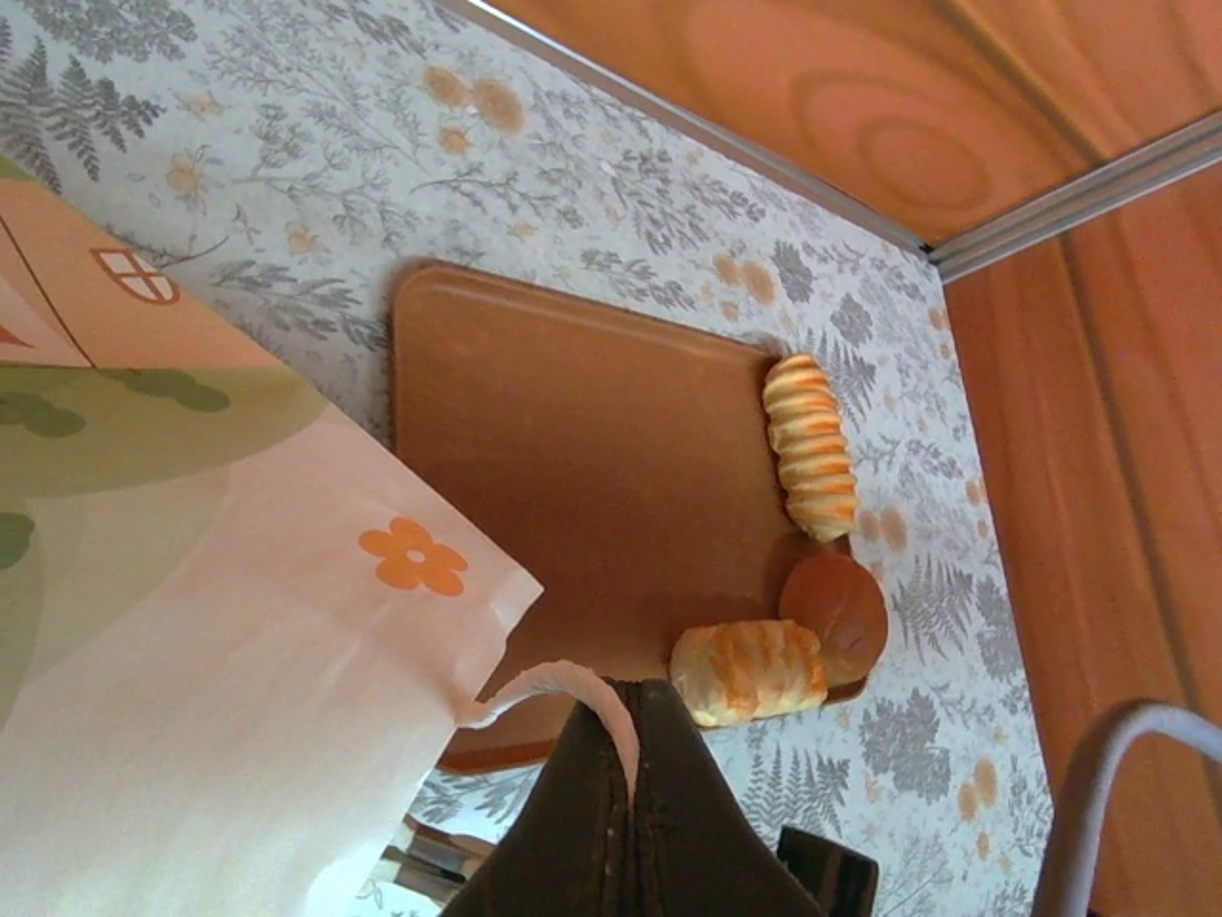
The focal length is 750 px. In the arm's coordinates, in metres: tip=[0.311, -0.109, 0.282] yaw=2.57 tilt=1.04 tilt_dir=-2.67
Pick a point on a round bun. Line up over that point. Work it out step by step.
Round bun: at (835, 608)
Where the gripper would land: (178, 737)
Error right in the image ≈ 0.381 m
Error up in the image ≈ 0.087 m
Image right, in the arm's axes = (cos(yaw), sin(yaw)) = (cos(2.57), sin(2.57)) = (-0.841, 0.541)
Image up, in the arm's axes = (-sin(yaw), cos(yaw)) = (-0.541, -0.841)
Move = error right × image right + error up × image up = 0.381 × (-0.841, 0.541) + 0.087 × (-0.541, -0.841) = (-0.367, 0.133) m
Goal = tip + move = (0.311, -0.109) + (-0.367, 0.133) = (-0.056, 0.024) m
Distance to move = √((-0.367)² + 0.133²) = 0.390 m
Lined up before moving (within 0.02 m)? 0.390 ≥ 0.02, so no
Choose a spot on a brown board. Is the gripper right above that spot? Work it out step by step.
Brown board: at (573, 459)
Where the gripper would land: (178, 737)
Error right in the image ≈ 0.185 m
Error up in the image ≈ 0.160 m
Image right, in the arm's axes = (cos(yaw), sin(yaw)) = (cos(2.57), sin(2.57)) = (-0.841, 0.541)
Image up, in the arm's axes = (-sin(yaw), cos(yaw)) = (-0.541, -0.841)
Move = error right × image right + error up × image up = 0.185 × (-0.841, 0.541) + 0.160 × (-0.541, -0.841) = (-0.242, -0.034) m
Goal = tip + move = (0.311, -0.109) + (-0.242, -0.034) = (0.069, -0.143) m
Distance to move = √((-0.242)² + (-0.034)²) = 0.244 m
Lined up (within 0.02 m)? 0.244 ≥ 0.02, so no
